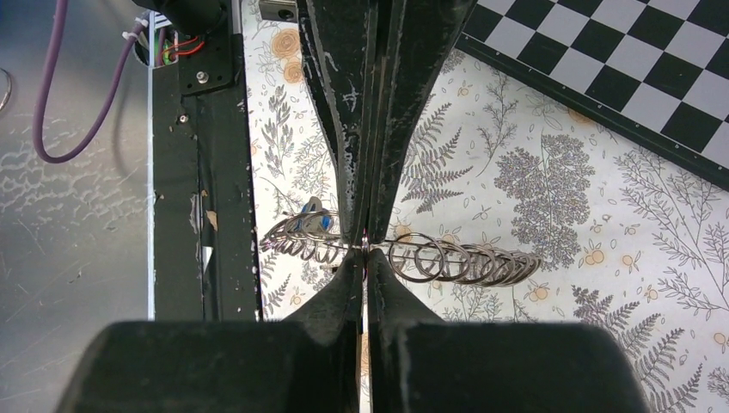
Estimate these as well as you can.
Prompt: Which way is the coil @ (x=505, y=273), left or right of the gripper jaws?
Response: Right.

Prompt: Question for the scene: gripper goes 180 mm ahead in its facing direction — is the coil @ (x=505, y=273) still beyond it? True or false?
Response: False.

